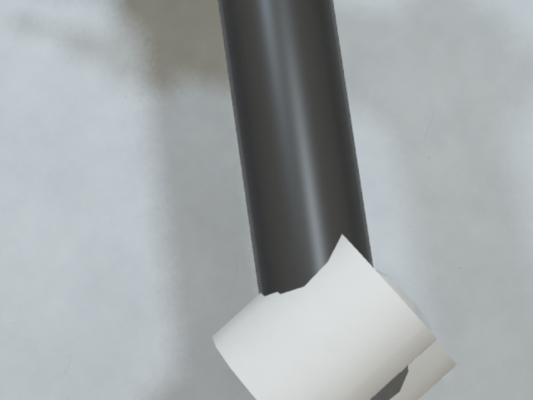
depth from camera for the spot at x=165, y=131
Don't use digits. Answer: one hundred five centimetres
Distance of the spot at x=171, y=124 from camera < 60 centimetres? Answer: no
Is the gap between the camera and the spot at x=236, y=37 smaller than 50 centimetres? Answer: no
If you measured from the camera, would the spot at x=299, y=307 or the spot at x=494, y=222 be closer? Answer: the spot at x=299, y=307
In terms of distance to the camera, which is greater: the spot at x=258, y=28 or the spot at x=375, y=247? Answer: the spot at x=375, y=247
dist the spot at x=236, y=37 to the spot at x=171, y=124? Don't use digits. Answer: thirty-five centimetres
